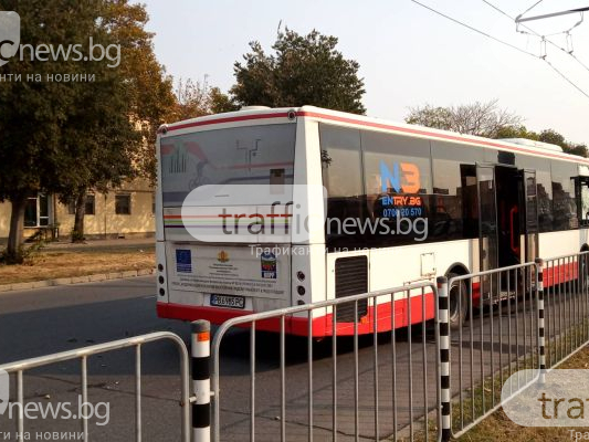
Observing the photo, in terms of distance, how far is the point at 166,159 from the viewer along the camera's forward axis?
869 centimetres

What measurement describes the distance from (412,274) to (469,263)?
1.80 metres

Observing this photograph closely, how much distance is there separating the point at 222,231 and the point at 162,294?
4.59 feet

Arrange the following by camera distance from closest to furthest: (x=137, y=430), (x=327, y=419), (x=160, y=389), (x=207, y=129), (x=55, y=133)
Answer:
(x=137, y=430) → (x=327, y=419) → (x=160, y=389) → (x=207, y=129) → (x=55, y=133)

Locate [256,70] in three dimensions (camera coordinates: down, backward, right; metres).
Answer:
(-6.61, -27.58, -1.64)

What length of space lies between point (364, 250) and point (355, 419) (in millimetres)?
3734

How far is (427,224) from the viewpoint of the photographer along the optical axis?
9078 mm

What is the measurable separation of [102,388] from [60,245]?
27.0m

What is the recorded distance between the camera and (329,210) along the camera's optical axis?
7486 mm

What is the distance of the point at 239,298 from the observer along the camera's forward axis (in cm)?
777

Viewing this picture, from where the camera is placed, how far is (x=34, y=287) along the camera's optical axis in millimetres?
15688

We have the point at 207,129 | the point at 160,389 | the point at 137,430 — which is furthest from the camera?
the point at 207,129

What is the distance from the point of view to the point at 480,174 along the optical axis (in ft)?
34.5

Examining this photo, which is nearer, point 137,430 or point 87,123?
point 137,430

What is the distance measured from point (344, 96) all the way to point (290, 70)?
8.62 ft

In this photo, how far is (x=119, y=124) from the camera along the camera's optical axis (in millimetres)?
20975

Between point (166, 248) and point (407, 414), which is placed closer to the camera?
point (407, 414)

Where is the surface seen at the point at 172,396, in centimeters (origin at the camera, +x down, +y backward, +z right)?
(171, -615, -118)

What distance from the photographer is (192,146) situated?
836 centimetres

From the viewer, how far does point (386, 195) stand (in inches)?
329

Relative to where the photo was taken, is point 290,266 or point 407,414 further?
point 290,266

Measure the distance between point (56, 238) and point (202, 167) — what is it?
28.9m

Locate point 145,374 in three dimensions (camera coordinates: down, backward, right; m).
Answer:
(1.69, -6.97, -1.65)
